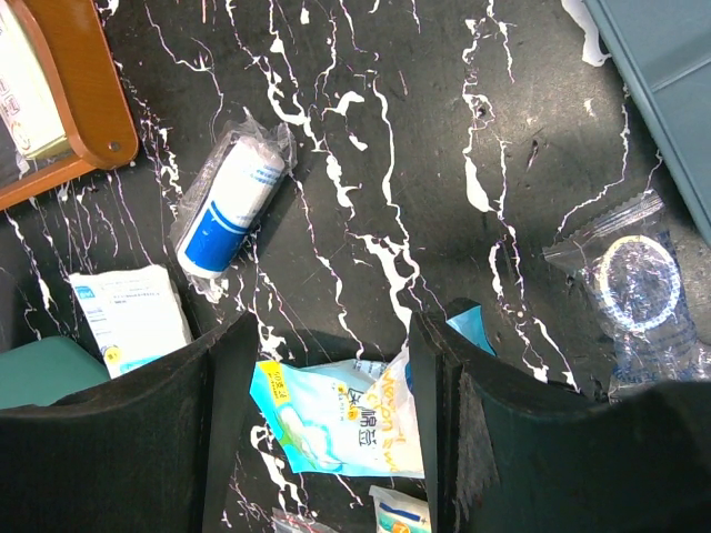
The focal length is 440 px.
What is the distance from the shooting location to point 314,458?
0.878 ft

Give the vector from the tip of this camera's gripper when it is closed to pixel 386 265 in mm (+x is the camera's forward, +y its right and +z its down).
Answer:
(85, 24, -19)

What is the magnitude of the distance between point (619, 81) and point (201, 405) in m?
0.190

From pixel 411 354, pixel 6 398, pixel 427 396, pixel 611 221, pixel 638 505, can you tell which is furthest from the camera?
pixel 6 398

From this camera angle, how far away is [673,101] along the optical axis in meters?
0.166

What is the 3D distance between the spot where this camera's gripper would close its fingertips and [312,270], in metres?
0.107

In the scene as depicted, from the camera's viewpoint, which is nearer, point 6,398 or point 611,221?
point 611,221

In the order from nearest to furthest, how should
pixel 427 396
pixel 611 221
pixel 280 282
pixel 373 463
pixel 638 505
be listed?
pixel 638 505 < pixel 427 396 < pixel 611 221 < pixel 373 463 < pixel 280 282

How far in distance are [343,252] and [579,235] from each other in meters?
0.117

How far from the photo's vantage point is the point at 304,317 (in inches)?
10.42

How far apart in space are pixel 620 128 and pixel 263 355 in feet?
0.758

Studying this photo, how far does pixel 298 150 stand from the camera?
23.9 centimetres

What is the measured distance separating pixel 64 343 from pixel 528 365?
1.192ft

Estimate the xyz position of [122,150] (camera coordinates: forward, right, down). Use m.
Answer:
(0.270, -0.146, -0.075)

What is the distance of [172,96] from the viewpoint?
263 millimetres

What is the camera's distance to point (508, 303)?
213 mm

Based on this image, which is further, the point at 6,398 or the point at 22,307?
the point at 22,307

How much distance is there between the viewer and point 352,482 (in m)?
0.283

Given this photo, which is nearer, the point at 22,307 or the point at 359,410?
the point at 359,410

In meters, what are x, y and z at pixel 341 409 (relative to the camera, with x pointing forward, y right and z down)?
(0.242, -0.008, 0.077)

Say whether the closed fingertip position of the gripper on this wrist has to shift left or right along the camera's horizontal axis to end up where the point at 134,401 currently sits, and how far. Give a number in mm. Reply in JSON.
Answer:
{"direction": "left", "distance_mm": 28}

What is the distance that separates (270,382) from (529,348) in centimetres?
14.9

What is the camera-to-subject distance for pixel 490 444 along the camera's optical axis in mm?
68

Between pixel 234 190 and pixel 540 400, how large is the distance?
193mm

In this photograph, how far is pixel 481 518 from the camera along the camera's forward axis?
0.078 metres

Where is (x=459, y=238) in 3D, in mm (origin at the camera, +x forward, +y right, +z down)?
(214, 50, -16)

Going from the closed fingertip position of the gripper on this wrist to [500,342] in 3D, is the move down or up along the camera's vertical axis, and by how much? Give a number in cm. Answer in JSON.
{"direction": "down", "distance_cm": 1.9}
